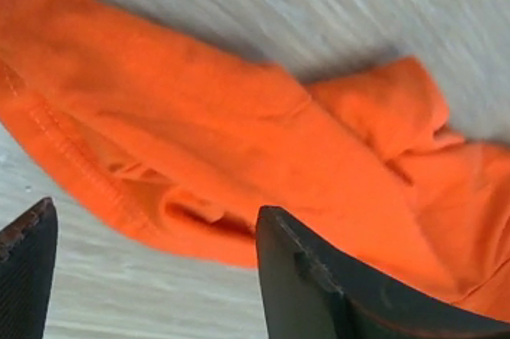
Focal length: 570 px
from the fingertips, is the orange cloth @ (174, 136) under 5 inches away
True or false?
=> True
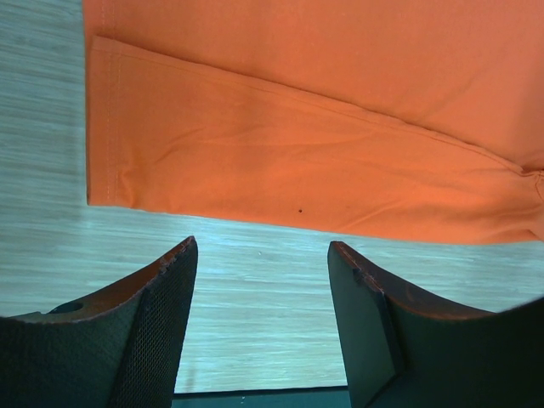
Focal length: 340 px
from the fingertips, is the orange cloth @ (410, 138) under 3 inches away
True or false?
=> False
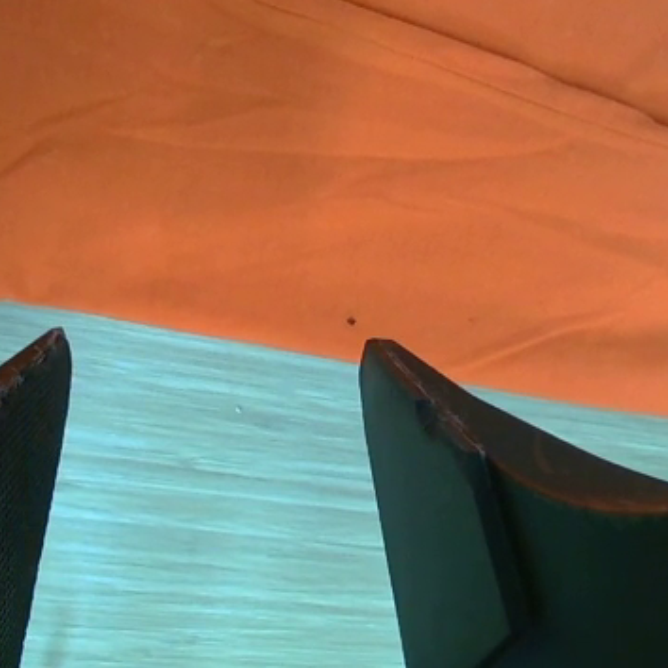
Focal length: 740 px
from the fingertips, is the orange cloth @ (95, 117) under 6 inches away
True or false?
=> True
